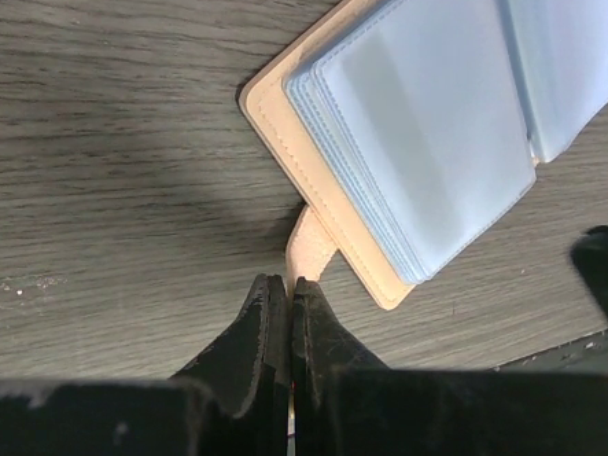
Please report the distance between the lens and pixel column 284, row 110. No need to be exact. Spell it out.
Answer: fourteen centimetres
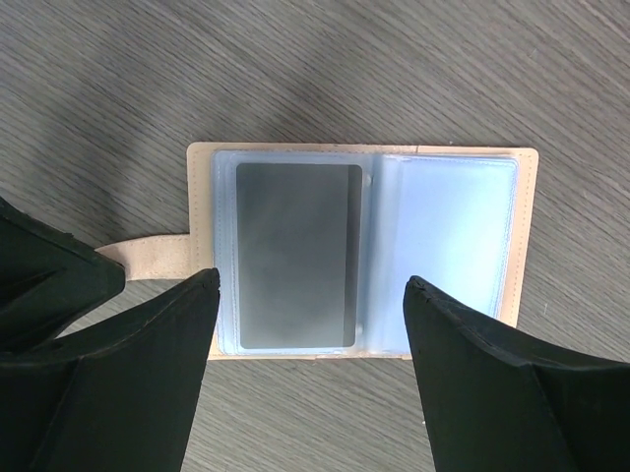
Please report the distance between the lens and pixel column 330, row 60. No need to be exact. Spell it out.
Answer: seventeen centimetres
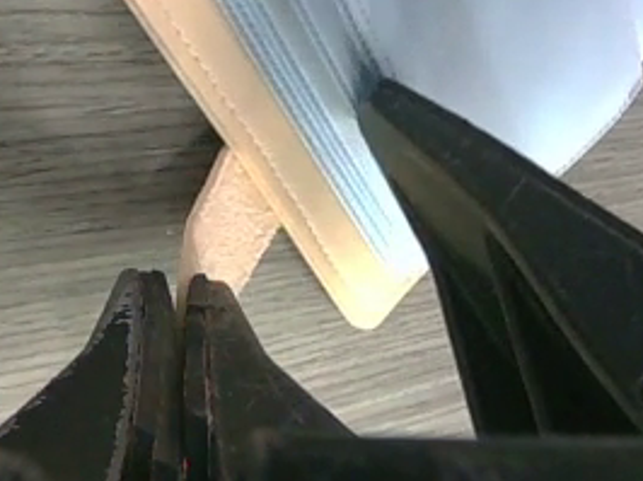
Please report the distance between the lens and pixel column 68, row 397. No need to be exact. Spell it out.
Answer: nine centimetres
